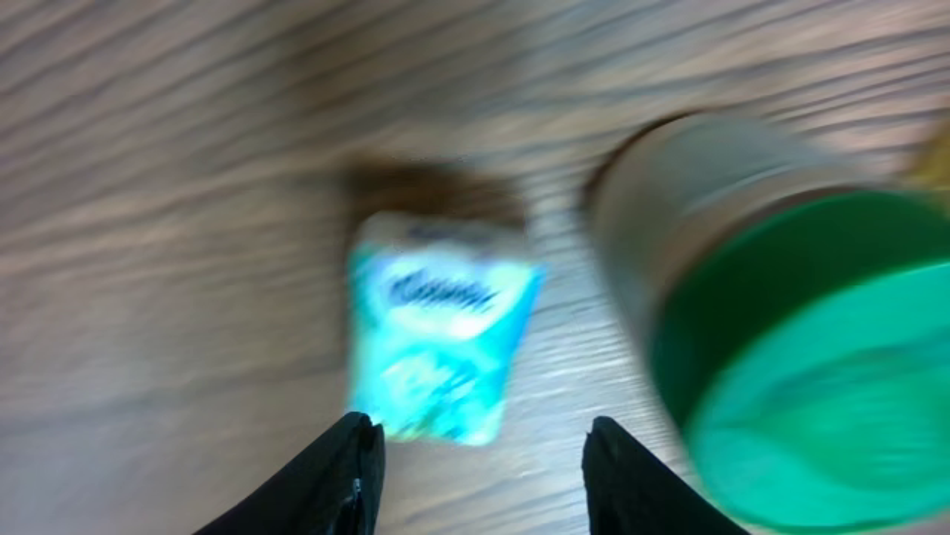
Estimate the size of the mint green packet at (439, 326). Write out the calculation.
Actual size ≈ 6.6 cm
Opposite edges: (428, 437), (451, 220)
Apparent size = sqrt((451 - 428)^2 + (437 - 220)^2) = 218 px
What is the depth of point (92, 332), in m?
0.173
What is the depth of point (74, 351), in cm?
17.7
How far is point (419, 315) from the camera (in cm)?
12.7
